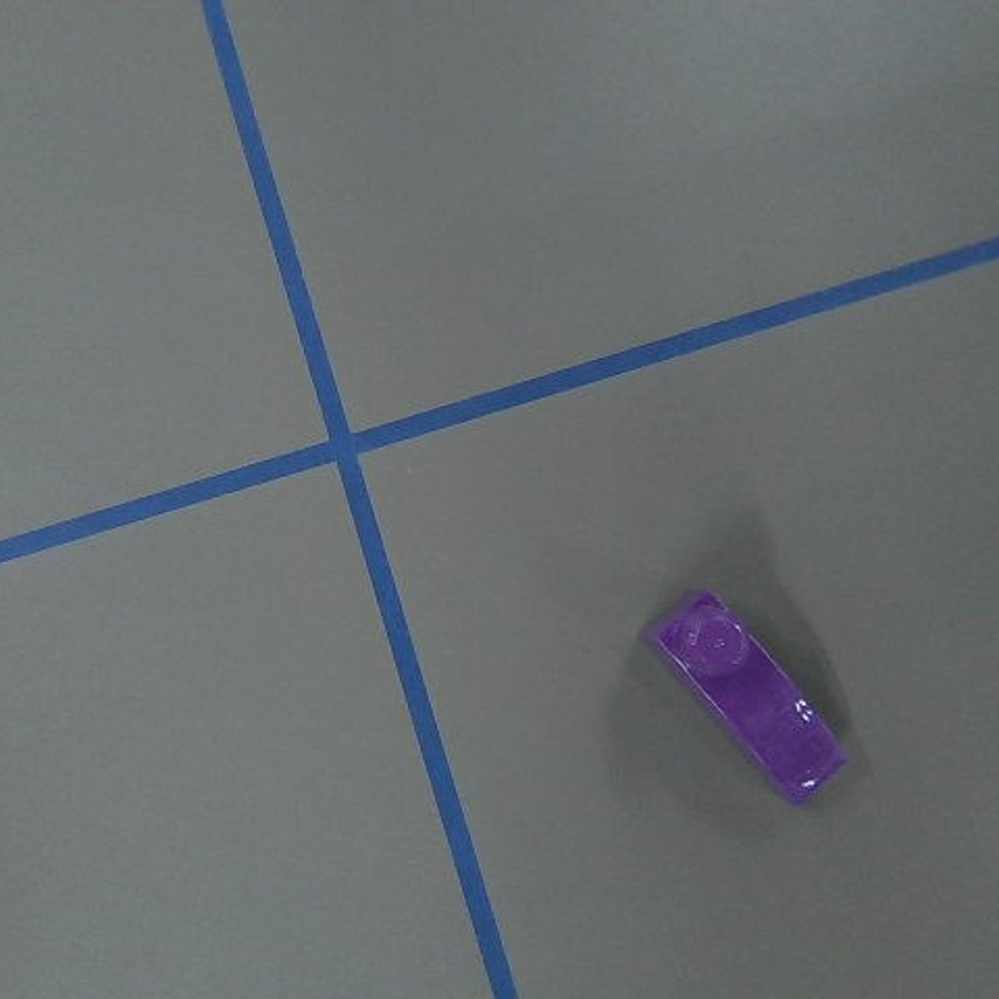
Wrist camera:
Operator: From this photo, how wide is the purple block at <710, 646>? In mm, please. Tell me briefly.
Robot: The span of the purple block at <710, 646> from edge to edge is 31 mm.
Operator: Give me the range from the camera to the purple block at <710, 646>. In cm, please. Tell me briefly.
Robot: Measured from the camera, the purple block at <710, 646> is 38 cm away.
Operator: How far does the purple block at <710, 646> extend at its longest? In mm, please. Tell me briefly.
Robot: Physically, the purple block at <710, 646> is about 94 mm in length.
